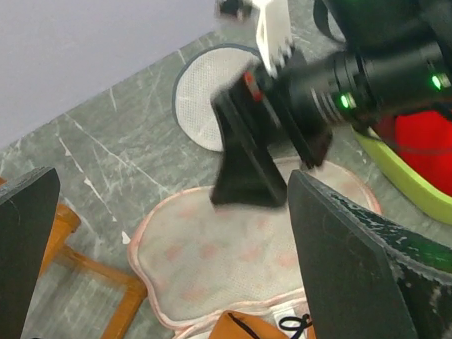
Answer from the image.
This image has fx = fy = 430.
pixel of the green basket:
[447, 206]
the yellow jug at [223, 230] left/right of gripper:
Can't see any yellow jug
